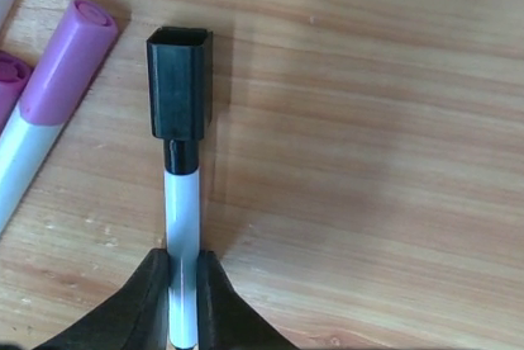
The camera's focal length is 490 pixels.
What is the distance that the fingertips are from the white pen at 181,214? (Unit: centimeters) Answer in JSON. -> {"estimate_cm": 2.3}
